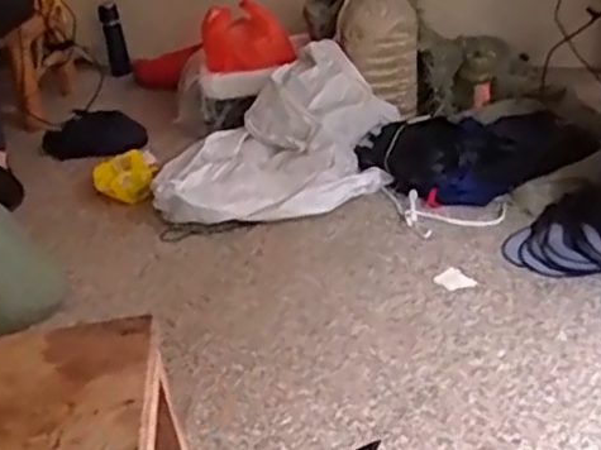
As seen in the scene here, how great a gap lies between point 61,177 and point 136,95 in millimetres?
511

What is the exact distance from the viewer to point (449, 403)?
1.134 meters

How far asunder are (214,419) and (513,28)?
1.868 meters

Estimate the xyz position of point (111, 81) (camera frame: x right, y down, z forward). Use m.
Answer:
(-0.563, -0.429, 2.283)

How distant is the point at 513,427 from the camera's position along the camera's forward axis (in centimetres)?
108.6

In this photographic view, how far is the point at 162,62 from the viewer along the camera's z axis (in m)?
2.136

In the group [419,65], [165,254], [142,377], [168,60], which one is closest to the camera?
[142,377]

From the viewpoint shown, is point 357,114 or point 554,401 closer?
point 554,401

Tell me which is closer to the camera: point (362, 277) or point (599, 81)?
point (362, 277)

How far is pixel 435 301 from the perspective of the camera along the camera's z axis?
1343mm

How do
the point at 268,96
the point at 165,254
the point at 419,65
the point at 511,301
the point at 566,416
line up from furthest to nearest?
the point at 419,65 > the point at 268,96 > the point at 165,254 > the point at 511,301 > the point at 566,416

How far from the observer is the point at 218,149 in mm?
1715

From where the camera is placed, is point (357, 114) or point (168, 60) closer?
point (357, 114)

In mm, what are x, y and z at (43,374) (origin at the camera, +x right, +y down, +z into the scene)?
(-216, 126, 643)

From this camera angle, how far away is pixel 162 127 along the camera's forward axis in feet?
7.002

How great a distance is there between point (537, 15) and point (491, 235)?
1284 millimetres

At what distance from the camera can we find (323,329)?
4.261 ft

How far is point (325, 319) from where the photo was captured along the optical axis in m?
1.324

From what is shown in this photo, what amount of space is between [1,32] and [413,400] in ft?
4.470

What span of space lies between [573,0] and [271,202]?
3.062 ft

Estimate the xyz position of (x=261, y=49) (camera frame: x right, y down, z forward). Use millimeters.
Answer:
(-103, -459, 2012)

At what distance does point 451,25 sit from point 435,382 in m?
1.698

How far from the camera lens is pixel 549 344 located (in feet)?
4.004
